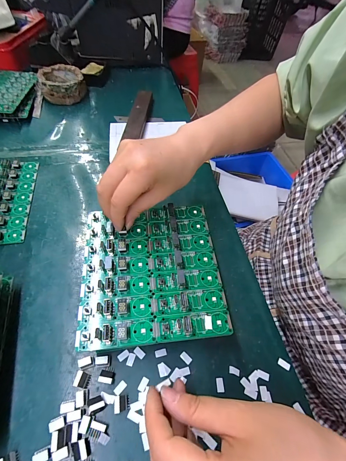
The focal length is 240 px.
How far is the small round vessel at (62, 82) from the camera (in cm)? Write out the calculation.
Edges: (38, 85), (86, 85)
True size: about 9.8 cm
Size in pixels = 86 - 38 = 48 px
Depth = focal length * true size / size in pixels = 240 * 9.8 / 48 = 49.0 cm
